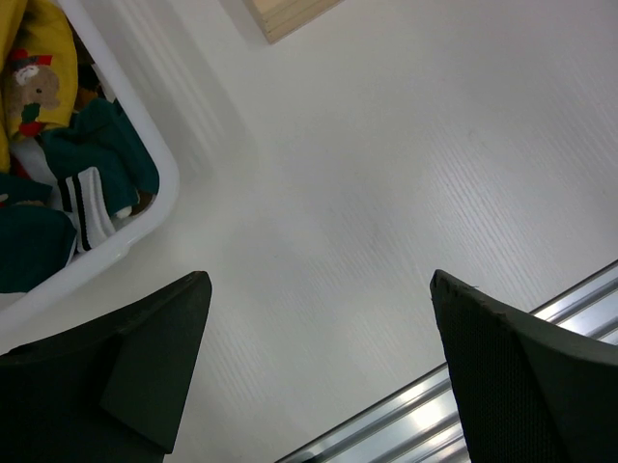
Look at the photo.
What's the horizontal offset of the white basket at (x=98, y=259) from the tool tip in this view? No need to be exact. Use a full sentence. The arm's lateral step to align the jaws with the white basket is 15 cm to the left.
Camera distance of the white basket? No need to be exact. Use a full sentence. The distance between the camera and the white basket comes out to 26 cm.
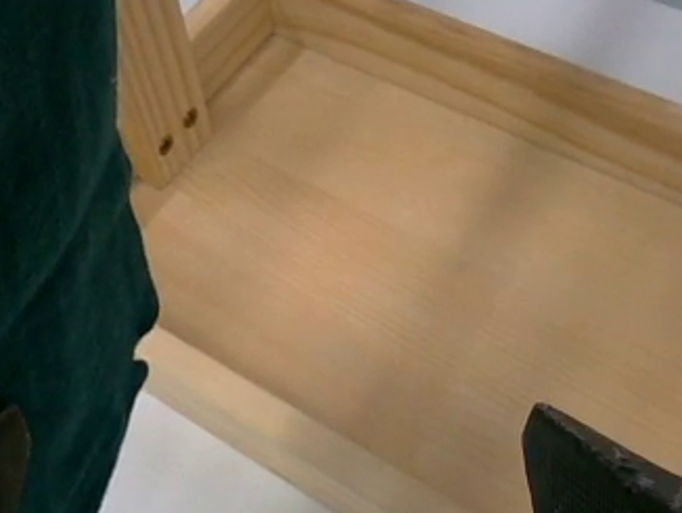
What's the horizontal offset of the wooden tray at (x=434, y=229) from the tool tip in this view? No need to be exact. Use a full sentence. The arm's lateral step to align the jaws with the wooden tray is 8 cm to the right.
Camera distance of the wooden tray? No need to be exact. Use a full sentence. The distance between the camera and the wooden tray comes out to 41 cm.
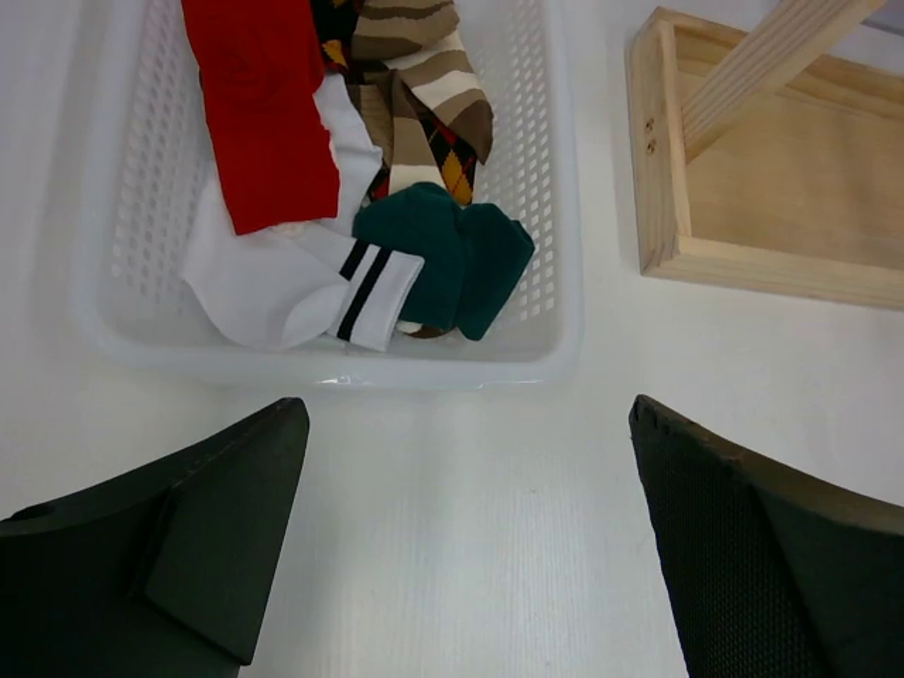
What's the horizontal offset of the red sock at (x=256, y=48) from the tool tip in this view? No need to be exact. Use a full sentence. The arm's lateral step to align the jaws with the red sock is 13 cm to the left.
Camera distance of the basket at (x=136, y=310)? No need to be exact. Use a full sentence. The distance between the camera and the basket comes out to 29 cm.
